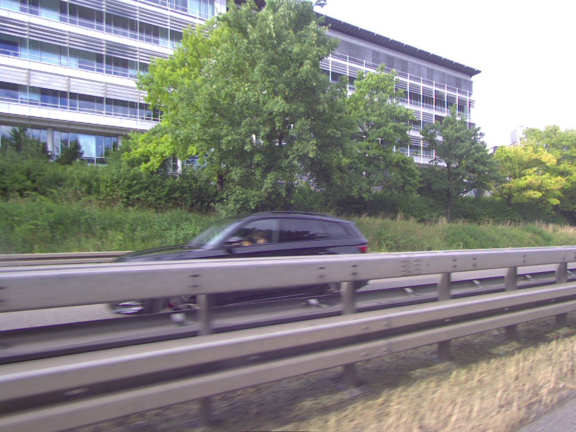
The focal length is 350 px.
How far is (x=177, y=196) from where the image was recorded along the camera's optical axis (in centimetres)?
2165

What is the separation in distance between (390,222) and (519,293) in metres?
20.0

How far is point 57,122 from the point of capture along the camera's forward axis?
28293 millimetres

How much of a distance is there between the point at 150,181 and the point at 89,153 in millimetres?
12028

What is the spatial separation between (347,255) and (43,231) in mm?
13828

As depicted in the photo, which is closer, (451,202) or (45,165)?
(45,165)

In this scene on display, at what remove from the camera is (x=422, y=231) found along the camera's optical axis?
23.6 meters

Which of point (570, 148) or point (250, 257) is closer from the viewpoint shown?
point (250, 257)

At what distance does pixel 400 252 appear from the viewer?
11.1 feet

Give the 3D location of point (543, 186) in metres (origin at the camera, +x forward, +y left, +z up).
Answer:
(39.27, -27.93, 3.09)

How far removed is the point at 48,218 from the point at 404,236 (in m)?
18.2

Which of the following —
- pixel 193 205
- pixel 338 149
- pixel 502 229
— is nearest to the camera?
pixel 338 149

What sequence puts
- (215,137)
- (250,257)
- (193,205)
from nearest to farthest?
(250,257)
(215,137)
(193,205)

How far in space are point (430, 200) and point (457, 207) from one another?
5.12 m

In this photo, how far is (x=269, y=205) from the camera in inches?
680

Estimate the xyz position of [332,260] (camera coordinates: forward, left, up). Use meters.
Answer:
(2.82, -0.36, -0.34)

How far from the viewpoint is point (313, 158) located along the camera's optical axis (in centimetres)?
1945

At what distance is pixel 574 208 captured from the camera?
50275 mm

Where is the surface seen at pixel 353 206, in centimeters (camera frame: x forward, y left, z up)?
(2891, -532, 72)

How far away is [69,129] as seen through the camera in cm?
2946

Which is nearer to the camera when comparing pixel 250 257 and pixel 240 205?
pixel 250 257

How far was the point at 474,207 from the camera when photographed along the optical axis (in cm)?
3724

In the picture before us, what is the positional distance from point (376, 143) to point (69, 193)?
20.7m
